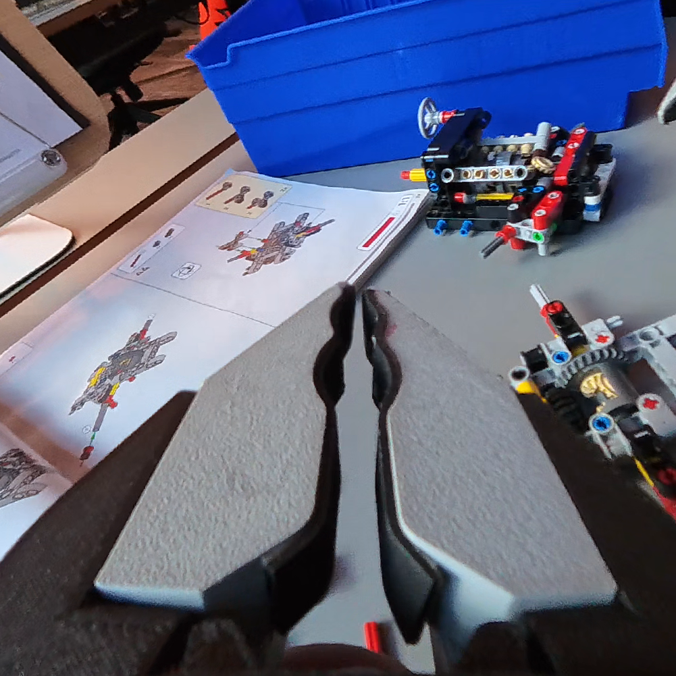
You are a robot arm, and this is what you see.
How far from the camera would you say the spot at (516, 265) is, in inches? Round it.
It's roughly 11 in from the lens.
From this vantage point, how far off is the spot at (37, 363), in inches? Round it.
I'd say 13 in.
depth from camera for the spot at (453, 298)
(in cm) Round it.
The spot at (453, 298) sits about 27 cm away.
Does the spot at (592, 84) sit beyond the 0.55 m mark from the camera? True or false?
False
